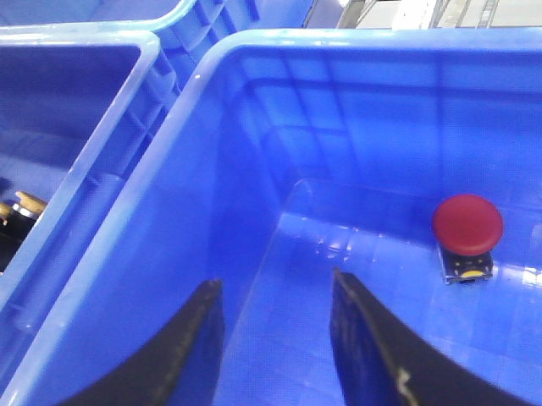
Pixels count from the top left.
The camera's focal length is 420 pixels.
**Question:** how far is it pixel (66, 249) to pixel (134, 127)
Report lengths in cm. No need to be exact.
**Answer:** 9 cm.

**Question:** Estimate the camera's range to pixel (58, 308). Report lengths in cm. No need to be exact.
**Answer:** 21 cm.

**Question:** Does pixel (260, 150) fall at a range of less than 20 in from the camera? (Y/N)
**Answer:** Y.

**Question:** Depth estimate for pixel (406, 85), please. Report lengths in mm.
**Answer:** 243 mm.

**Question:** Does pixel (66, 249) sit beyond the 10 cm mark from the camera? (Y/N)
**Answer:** Y.

